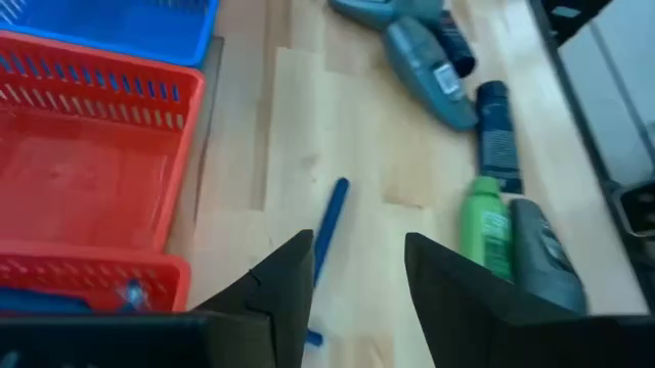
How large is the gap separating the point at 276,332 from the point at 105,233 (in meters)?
0.18

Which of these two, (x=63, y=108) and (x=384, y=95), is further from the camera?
(x=384, y=95)

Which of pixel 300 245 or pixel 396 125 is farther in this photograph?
pixel 396 125

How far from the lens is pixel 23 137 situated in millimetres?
206

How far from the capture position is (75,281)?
158 millimetres

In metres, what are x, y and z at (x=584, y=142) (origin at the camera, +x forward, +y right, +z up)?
(0.341, 0.265, 0.047)

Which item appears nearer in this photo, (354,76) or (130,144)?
(130,144)

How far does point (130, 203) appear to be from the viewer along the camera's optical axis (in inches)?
8.12

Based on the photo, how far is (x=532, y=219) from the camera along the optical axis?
0.25 m

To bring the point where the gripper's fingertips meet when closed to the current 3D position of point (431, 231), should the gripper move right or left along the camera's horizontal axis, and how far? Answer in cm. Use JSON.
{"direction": "right", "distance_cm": 6.7}

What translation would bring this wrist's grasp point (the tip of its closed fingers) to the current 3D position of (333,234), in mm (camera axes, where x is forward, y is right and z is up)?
(118, -8, -13)

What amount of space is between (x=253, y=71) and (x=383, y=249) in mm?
178

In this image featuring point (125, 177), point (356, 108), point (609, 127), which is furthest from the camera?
point (609, 127)

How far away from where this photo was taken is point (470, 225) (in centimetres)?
24.1

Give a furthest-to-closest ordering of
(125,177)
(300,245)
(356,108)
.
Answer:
1. (356,108)
2. (125,177)
3. (300,245)

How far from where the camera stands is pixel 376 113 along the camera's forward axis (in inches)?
11.33

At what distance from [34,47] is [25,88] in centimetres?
3.8

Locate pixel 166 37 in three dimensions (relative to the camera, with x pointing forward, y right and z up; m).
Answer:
(0.262, -0.131, 0.120)

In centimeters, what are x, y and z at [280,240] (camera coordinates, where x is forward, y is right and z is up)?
(22.3, -3.3, -3.6)

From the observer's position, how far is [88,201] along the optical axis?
0.20m

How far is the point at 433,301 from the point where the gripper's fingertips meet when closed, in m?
0.03

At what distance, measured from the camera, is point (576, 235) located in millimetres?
287

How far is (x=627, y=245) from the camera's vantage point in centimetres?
29.2

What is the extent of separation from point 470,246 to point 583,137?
222 mm

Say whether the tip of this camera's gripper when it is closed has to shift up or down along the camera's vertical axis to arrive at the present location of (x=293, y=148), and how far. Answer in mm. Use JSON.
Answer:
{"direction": "up", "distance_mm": 49}

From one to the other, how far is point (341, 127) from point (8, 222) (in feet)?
0.73

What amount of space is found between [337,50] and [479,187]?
0.576 ft
